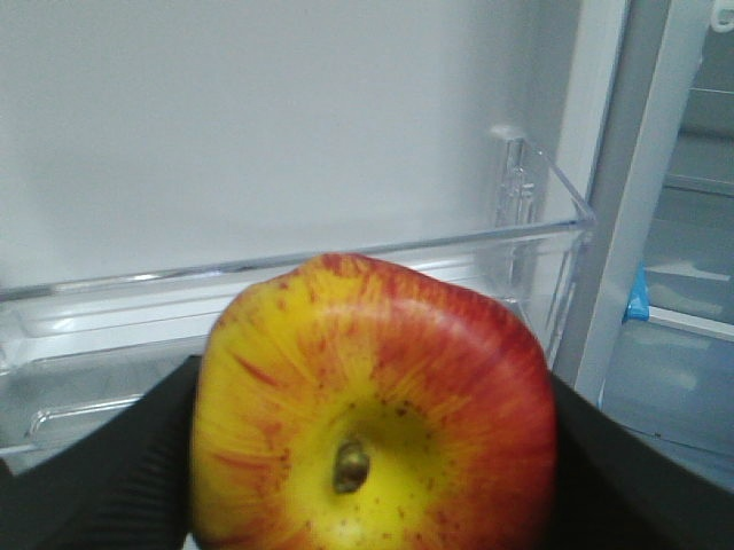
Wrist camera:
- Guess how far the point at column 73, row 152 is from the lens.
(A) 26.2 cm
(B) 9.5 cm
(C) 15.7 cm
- (A)
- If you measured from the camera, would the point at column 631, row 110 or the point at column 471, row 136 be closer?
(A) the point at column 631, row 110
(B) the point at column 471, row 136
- (A)
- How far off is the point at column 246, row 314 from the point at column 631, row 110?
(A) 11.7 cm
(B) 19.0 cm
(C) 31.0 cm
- (B)
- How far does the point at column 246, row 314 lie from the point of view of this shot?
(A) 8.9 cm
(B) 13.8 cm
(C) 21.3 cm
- (A)
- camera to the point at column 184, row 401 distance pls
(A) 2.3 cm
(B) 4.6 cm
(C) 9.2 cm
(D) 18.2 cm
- (C)
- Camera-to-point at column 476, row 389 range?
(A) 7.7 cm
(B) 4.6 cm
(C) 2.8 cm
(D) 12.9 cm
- (A)
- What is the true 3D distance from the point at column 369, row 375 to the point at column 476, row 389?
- 1.8 cm
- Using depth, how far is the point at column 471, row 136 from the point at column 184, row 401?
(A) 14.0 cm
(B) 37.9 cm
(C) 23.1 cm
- (C)
